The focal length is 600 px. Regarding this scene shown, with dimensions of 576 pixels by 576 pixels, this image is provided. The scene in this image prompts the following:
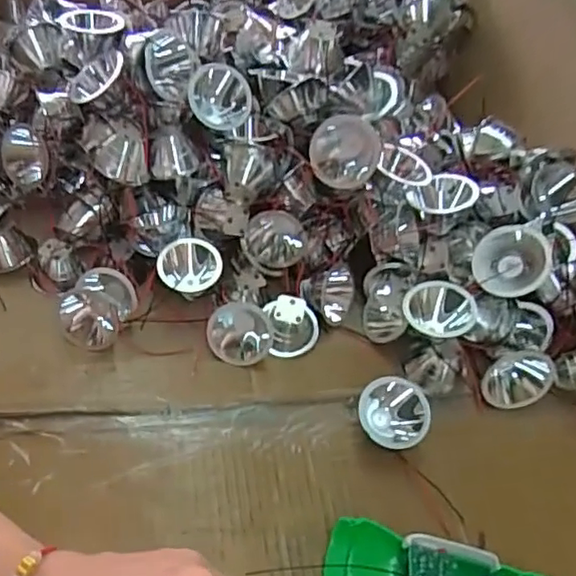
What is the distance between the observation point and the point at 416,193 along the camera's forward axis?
16.50 inches

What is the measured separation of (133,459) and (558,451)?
0.27m

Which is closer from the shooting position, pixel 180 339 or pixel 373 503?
pixel 373 503

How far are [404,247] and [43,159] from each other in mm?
263

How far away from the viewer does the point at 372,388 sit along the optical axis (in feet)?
1.25

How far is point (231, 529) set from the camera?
1.090 ft

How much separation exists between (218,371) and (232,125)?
0.16 metres

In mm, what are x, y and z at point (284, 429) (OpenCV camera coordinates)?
(-3, 92, 382)

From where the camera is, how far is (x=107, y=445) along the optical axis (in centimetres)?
35.2

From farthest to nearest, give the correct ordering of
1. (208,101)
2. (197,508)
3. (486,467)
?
(208,101)
(486,467)
(197,508)

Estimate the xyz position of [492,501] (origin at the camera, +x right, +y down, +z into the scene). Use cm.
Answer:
(11.9, 13.0, 36.9)

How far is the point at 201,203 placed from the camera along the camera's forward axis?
0.43m

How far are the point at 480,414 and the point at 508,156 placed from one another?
7.43 inches

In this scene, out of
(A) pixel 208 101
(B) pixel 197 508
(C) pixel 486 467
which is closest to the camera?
(B) pixel 197 508

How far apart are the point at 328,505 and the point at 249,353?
0.367 ft

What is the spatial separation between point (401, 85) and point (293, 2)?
0.12 m

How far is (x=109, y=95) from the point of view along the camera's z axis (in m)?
0.41

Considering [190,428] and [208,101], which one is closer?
[190,428]

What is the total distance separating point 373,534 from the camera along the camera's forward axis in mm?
323

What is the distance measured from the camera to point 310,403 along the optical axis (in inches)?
15.65

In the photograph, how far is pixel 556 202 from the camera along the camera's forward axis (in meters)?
0.46

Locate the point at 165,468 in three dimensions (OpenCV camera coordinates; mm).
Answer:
(-75, 111, 349)

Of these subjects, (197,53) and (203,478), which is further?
(197,53)
